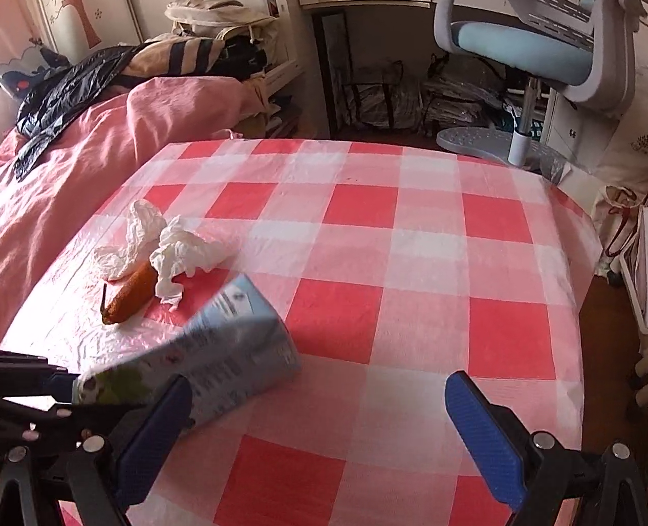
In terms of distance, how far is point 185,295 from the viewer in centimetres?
21.2

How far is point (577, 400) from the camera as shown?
12.0cm

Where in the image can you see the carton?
(236,351)

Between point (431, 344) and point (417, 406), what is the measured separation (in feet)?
0.122

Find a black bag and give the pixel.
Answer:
(62, 90)

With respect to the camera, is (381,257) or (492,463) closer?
(492,463)

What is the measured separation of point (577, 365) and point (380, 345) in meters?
0.125

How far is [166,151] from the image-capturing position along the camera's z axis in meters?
0.386

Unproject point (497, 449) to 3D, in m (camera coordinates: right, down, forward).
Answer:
(0.048, 0.050, 0.066)

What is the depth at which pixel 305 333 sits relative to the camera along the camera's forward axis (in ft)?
0.591

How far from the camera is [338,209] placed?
25.0cm

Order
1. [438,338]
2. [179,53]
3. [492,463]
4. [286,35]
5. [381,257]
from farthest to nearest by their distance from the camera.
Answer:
[286,35] > [179,53] > [381,257] > [438,338] > [492,463]

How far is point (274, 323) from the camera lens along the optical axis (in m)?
0.136

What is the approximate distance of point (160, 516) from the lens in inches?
4.29

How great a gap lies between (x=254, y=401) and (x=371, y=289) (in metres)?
0.097

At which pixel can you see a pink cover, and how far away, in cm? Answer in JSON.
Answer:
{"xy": [78, 161], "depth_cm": 33.9}

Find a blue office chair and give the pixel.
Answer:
(523, 49)

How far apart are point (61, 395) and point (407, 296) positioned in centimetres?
21.5

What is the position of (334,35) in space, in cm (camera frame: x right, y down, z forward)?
(4.8, -94.1, 105.0)

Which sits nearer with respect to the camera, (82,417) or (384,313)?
(82,417)

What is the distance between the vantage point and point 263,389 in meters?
0.154
